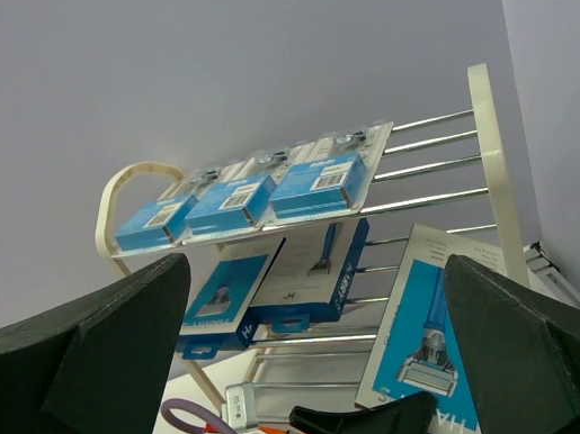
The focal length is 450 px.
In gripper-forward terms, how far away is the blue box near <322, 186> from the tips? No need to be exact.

About 20 cm.

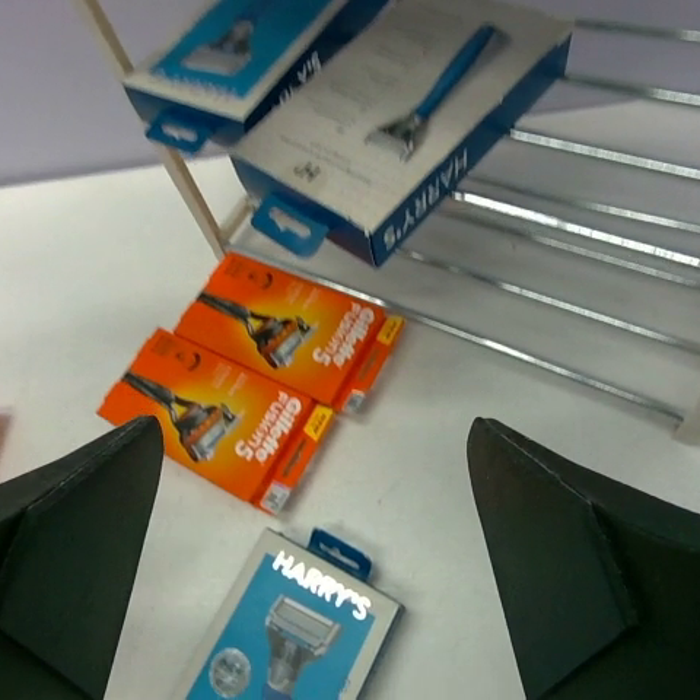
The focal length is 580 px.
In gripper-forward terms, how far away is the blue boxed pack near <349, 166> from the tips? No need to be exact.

About 20 cm.

